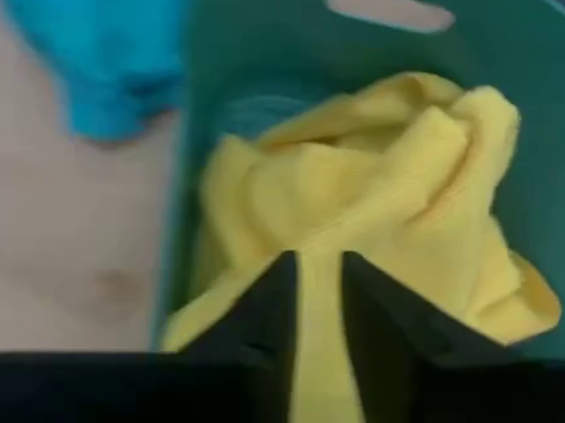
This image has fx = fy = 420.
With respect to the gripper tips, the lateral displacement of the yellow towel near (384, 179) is 26mm right.
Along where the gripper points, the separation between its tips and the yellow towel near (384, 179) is 50mm.
